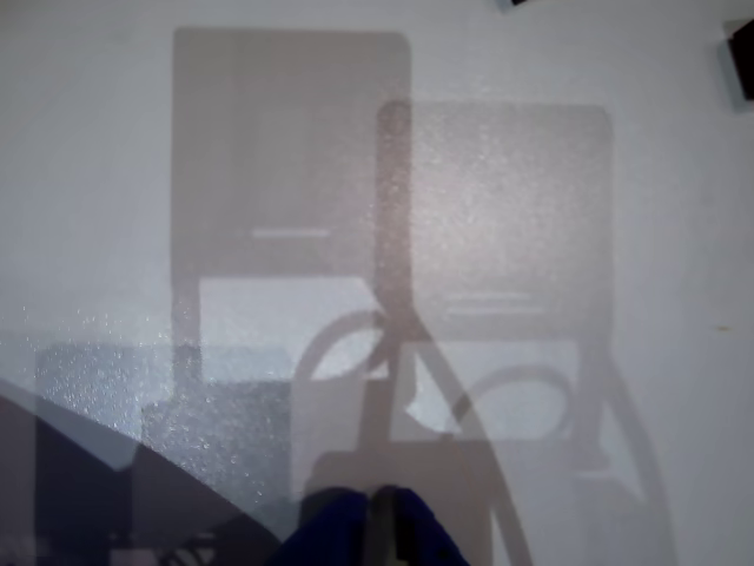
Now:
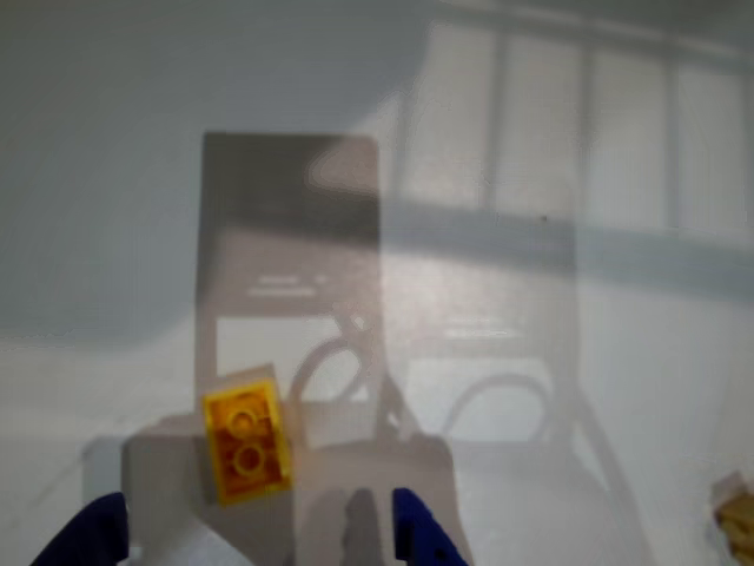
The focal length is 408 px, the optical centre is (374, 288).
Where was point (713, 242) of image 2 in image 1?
out of view
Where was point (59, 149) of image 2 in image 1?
out of view
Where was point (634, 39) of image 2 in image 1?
out of view
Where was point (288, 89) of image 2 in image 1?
out of view
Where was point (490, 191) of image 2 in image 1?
moved
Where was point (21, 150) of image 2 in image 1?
out of view
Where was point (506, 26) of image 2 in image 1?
out of view
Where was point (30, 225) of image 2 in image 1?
out of view
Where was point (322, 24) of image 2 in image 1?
out of view
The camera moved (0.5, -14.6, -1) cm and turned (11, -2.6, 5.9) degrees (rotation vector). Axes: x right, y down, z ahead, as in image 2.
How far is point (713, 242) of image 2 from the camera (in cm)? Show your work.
Match in image 1: out of view, so can't triangulate
Estimated depth ~ 12.8 cm
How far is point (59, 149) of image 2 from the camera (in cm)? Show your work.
Match in image 1: out of view, so can't triangulate
Estimated depth ~ 12.7 cm
